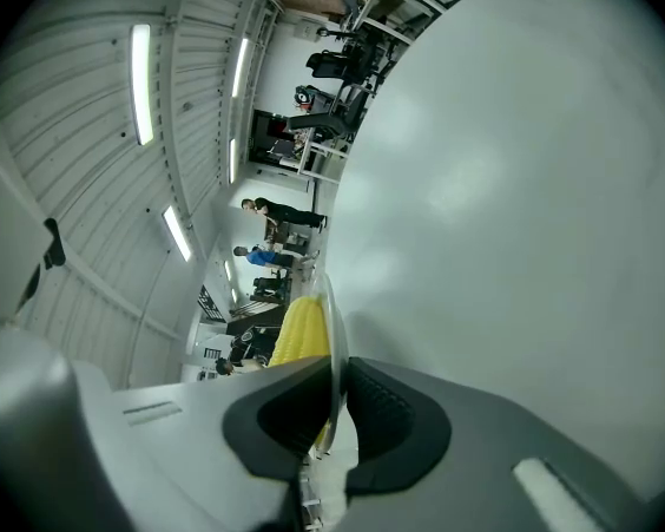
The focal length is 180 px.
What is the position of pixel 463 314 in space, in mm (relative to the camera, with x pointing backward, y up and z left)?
(-88, -28, -77)

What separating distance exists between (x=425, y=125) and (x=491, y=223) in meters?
0.127

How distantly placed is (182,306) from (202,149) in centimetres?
293.4

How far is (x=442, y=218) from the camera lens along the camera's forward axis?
113 millimetres

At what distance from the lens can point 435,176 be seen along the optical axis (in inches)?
4.81

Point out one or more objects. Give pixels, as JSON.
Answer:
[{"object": "table", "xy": [529, 207]}, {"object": "corn", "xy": [300, 328]}]

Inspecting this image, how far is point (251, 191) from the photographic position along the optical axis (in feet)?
13.687

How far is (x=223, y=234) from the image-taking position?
403.8 centimetres

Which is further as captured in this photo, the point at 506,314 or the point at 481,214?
the point at 481,214

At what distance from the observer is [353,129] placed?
1.297m

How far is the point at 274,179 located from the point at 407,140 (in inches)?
190.93

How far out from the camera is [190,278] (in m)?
3.128

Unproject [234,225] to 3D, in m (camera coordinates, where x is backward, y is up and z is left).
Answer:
(-4.038, 0.984, 2.409)

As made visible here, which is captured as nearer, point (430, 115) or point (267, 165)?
point (430, 115)

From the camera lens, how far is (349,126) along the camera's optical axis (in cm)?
128.9

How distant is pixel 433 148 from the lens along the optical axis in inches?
4.95

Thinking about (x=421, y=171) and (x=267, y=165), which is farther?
(x=267, y=165)

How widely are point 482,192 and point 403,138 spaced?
0.127 m
